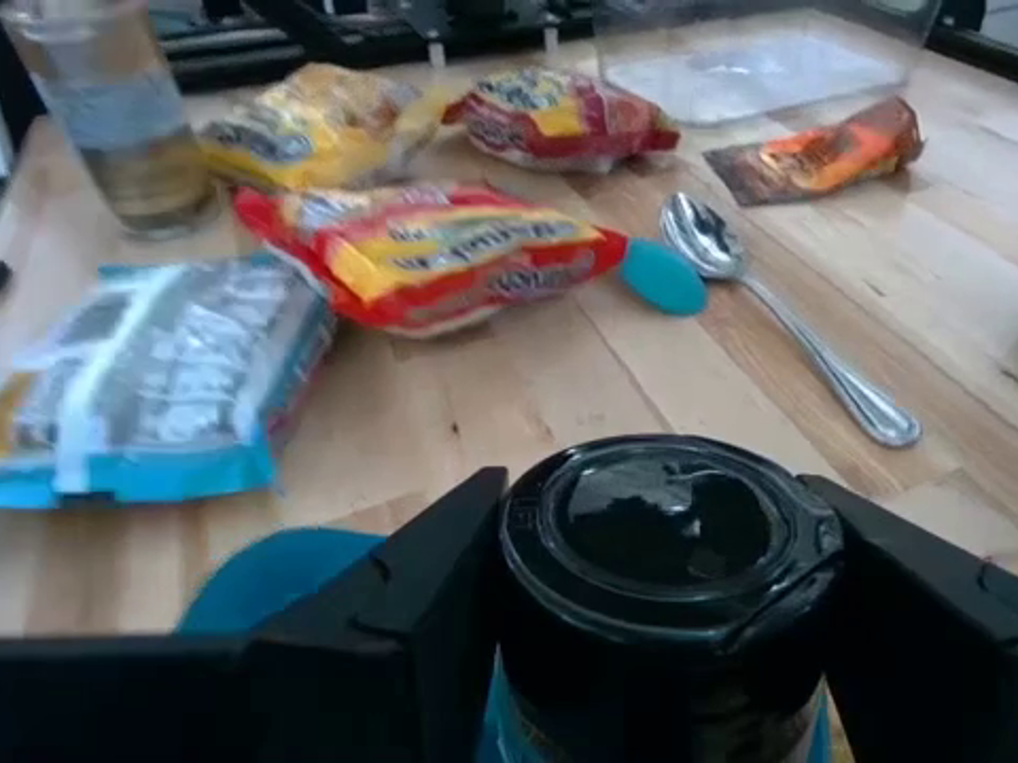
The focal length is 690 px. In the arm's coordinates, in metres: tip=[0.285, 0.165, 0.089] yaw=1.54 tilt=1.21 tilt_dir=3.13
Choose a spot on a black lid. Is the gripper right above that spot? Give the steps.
Black lid: pixel (667, 528)
Going straight down, the gripper lands at: (656, 501)
Gap right in the image ~ 0.000 m
Gap up in the image ~ -0.017 m
Image right, in the arm's axes = (cos(yaw), sin(yaw)) = (cos(1.54), sin(1.54)) = (0.031, 1.000)
Image up, in the arm's axes = (-sin(yaw), cos(yaw)) = (-1.000, 0.031)
Move = gap right * image right + gap up * image up = 0.000 * (0.031, 1.000) + (-0.017) * (-1.000, 0.031) = (0.017, -0.001) m
Target = tip + move = (0.285, 0.165) + (0.017, -0.001) = (0.302, 0.164) m
Length of the move = sqrt(0.017**2 + (-0.001)**2) = 0.017 m
Lined up (within 0.02 m)? 0.017 < 0.02, so yes
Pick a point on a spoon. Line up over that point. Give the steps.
Spoon: pixel (781, 318)
Going straight down, the gripper lands at: (656, 501)
Gap right in the image ~ 0.073 m
Gap up in the image ~ 0.192 m
Image right, in the arm's axes = (cos(yaw), sin(yaw)) = (cos(1.54), sin(1.54)) = (0.031, 1.000)
Image up, in the arm's axes = (-sin(yaw), cos(yaw)) = (-1.000, 0.031)
Move = gap right * image right + gap up * image up = 0.073 * (0.031, 1.000) + 0.192 * (-1.000, 0.031) = (-0.190, 0.079) m
Target = tip + move = (0.285, 0.165) + (-0.190, 0.079) = (0.095, 0.244) m
Length of the move = sqrt((-0.190)**2 + 0.079**2) = 0.206 m
Lined up to begin with (within 0.02 m)? 0.206 >= 0.02, so no
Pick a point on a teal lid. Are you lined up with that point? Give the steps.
Teal lid: pixel (667, 276)
Going straight down, the gripper lands at: (656, 501)
Gap right in the image ~ 0.021 m
Gap up in the image ~ 0.215 m
Image right, in the arm's axes = (cos(yaw), sin(yaw)) = (cos(1.54), sin(1.54)) = (0.031, 1.000)
Image up, in the arm's axes = (-sin(yaw), cos(yaw)) = (-1.000, 0.031)
Move = gap right * image right + gap up * image up = 0.021 * (0.031, 1.000) + 0.215 * (-1.000, 0.031) = (-0.214, 0.028) m
Target = tip + move = (0.285, 0.165) + (-0.214, 0.028) = (0.071, 0.193) m
Length of the move = sqrt((-0.214)**2 + 0.028**2) = 0.216 m
Lined up (within 0.02 m)? 0.216 >= 0.02, so no
